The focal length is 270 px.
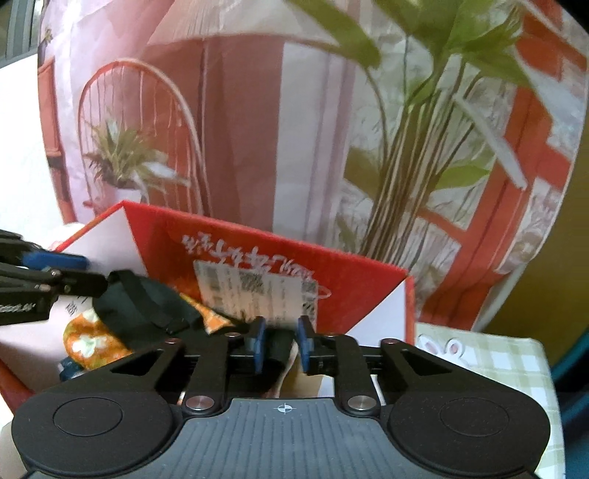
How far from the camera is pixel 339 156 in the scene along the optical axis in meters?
0.34

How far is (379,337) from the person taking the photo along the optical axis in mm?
202

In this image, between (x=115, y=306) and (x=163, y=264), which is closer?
(x=115, y=306)

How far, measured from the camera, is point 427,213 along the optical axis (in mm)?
345

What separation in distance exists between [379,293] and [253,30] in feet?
1.10

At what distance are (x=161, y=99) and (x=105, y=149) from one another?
0.679ft

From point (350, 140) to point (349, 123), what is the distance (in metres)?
0.02

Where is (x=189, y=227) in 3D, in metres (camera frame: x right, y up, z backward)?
(-0.093, 0.029, -0.259)

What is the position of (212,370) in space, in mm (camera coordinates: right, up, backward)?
(-21, -33, -73)

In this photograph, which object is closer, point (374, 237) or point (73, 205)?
point (374, 237)

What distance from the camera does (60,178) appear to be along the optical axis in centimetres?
63.4

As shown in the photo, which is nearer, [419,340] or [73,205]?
[419,340]

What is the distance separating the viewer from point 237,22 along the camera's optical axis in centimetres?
25.0

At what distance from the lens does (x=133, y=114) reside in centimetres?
37.9

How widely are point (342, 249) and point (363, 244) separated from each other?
3.8 centimetres

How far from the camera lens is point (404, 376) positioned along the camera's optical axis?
65mm

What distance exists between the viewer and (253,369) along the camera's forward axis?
0.304 feet

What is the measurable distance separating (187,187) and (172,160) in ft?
0.17

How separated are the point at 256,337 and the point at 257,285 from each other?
0.17 m

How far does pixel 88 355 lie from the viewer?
0.17m

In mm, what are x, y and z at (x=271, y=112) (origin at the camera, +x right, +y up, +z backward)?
(-16, 189, -325)

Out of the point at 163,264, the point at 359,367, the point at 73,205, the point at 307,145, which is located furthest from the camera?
the point at 73,205

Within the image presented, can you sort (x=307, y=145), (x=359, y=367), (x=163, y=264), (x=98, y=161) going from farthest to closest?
(x=98, y=161), (x=307, y=145), (x=163, y=264), (x=359, y=367)
